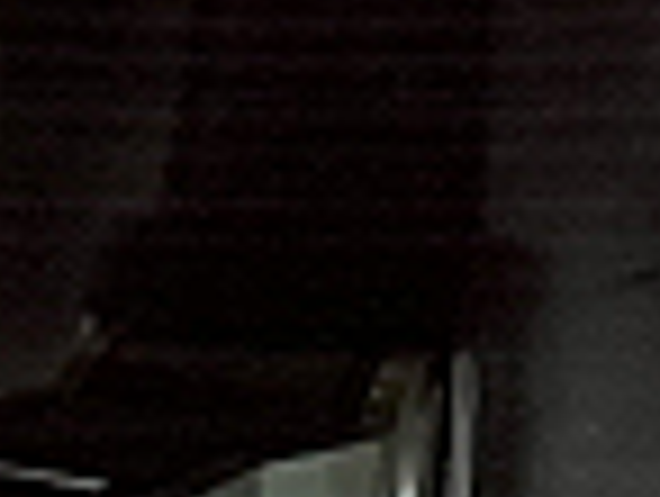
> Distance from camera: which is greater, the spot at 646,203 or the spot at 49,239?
the spot at 49,239
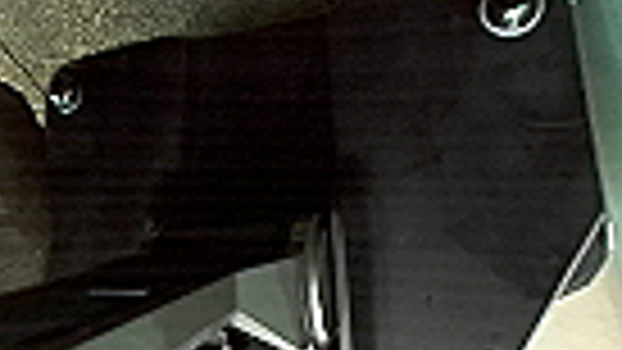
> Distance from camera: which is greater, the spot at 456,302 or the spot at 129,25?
the spot at 129,25
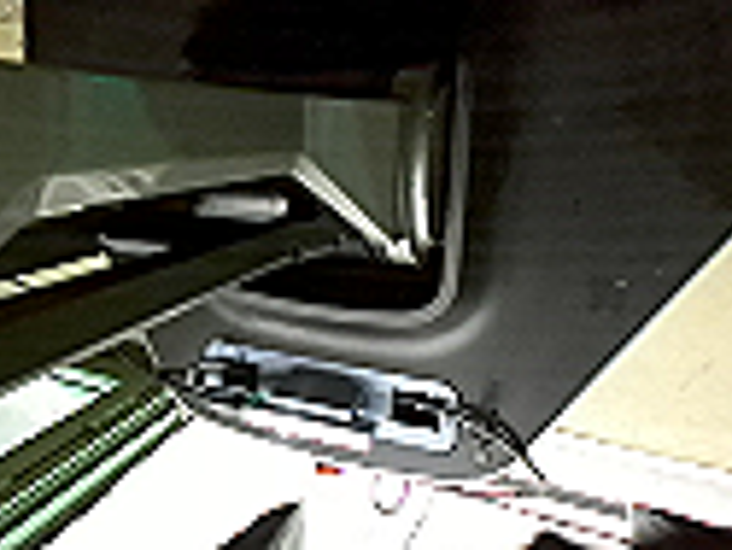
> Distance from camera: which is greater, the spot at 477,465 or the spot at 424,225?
the spot at 477,465
